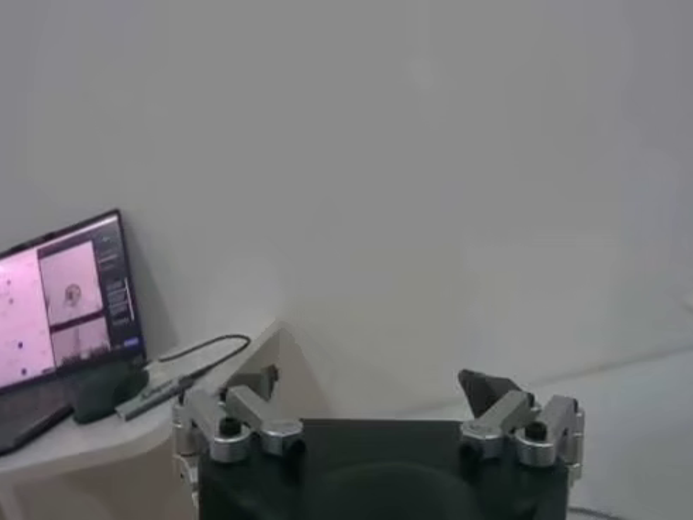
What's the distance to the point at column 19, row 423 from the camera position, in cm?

About 56.6 cm from the camera.

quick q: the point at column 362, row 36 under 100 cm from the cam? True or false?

True

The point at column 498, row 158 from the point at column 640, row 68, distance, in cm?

20.0 cm

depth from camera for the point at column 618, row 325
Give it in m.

0.628 m from the camera.

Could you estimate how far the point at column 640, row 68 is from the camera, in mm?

The point at column 640, row 68 sits about 576 mm away.

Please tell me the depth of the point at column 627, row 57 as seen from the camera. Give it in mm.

About 578 mm.

